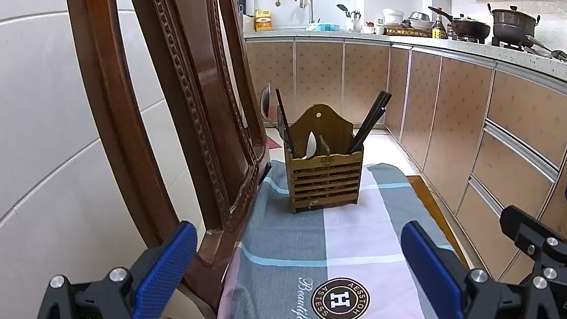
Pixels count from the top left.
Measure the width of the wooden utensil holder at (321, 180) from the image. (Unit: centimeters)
14.6 cm

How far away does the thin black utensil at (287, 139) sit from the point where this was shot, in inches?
17.8 in

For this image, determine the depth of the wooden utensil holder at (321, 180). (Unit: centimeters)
47.7 cm

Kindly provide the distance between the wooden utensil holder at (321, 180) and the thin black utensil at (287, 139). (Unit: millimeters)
102 mm

